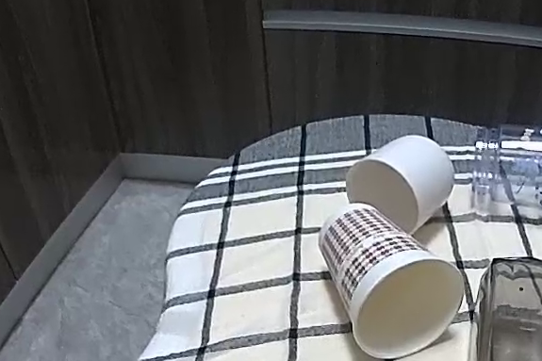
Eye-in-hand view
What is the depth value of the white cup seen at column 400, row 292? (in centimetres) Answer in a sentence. The white cup seen at column 400, row 292 sits 33.6cm from the camera.
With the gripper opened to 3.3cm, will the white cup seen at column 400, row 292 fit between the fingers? No.
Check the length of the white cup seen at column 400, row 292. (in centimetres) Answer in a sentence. From one end to the other, the white cup seen at column 400, row 292 is roughly 10.1cm.
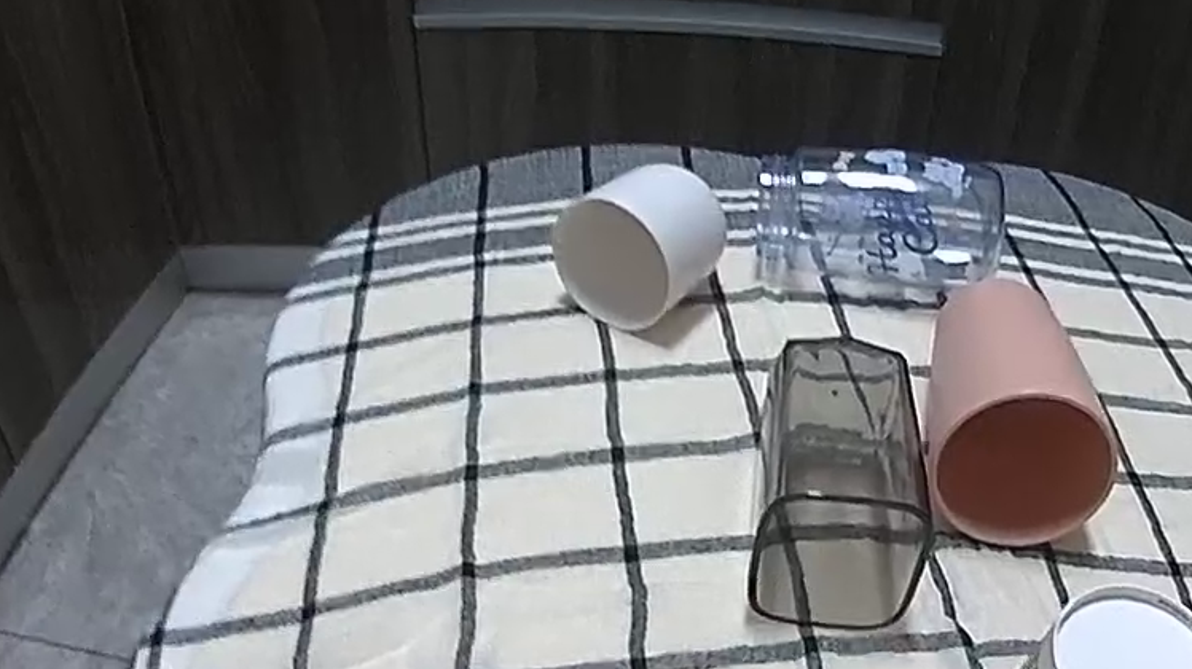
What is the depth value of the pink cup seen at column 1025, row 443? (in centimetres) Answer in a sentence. The pink cup seen at column 1025, row 443 sits 37.9cm from the camera.
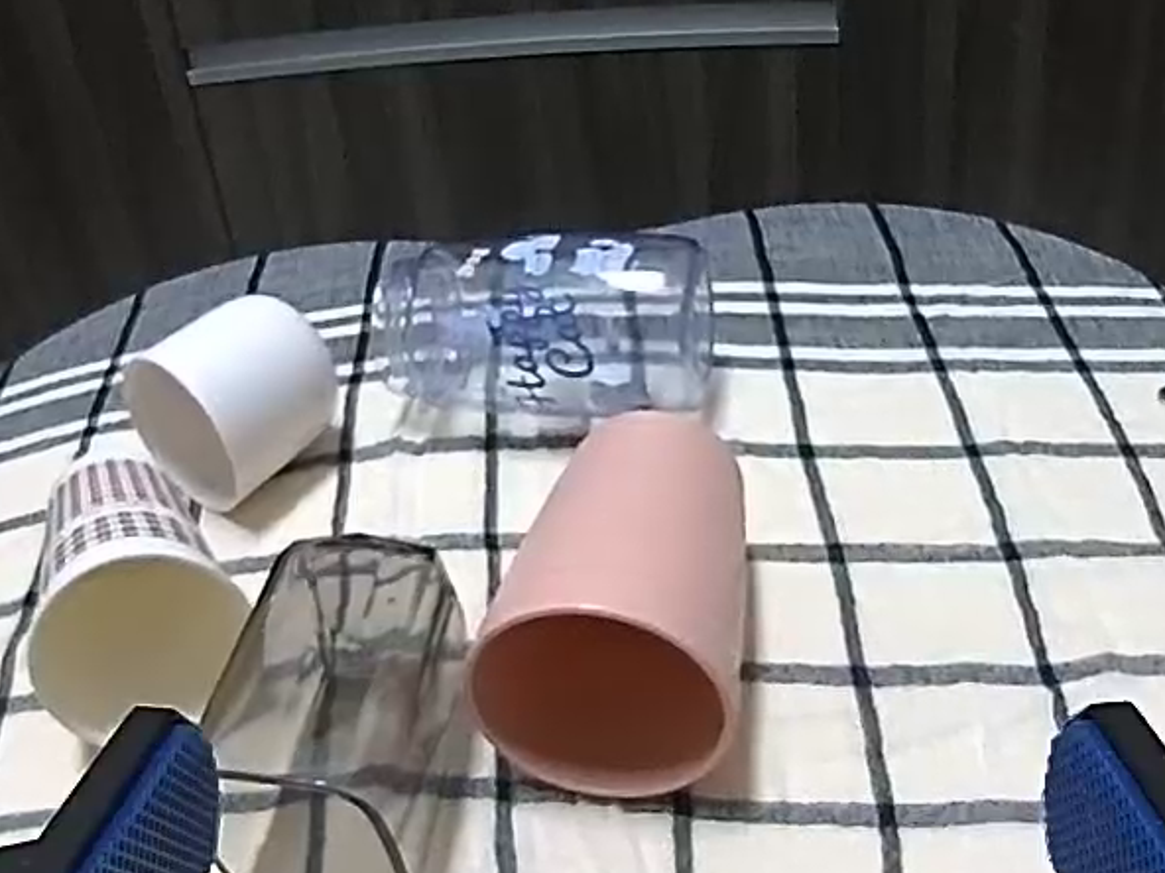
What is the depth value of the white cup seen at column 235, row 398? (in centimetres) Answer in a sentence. The white cup seen at column 235, row 398 sits 42.5cm from the camera.
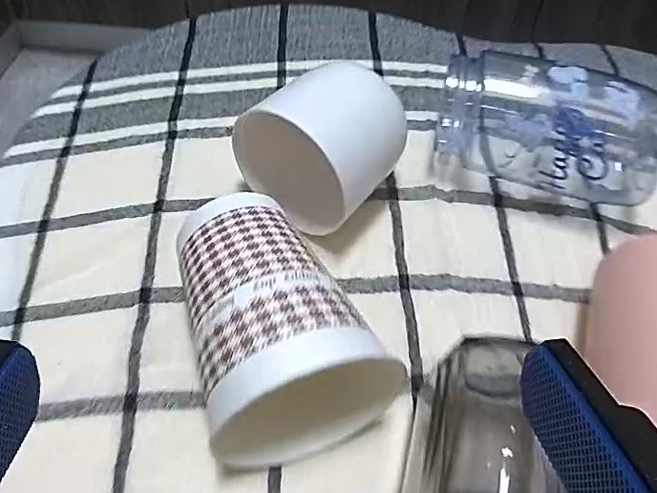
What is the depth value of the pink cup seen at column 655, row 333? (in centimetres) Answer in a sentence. The pink cup seen at column 655, row 333 sits 18.7cm from the camera.
